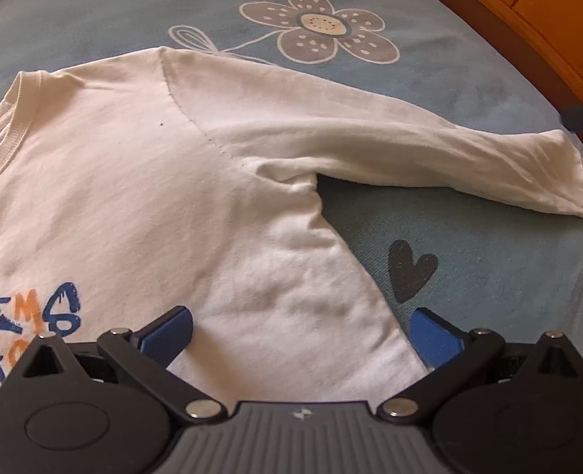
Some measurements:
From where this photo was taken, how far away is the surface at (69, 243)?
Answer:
14.6 centimetres.
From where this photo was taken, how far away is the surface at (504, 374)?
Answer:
8.1 centimetres.
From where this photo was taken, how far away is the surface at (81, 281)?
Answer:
14.1 centimetres.
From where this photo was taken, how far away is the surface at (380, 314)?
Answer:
17.0 centimetres.
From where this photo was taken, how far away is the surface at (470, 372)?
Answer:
7.1 centimetres.
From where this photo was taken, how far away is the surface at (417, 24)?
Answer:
34.1 centimetres.
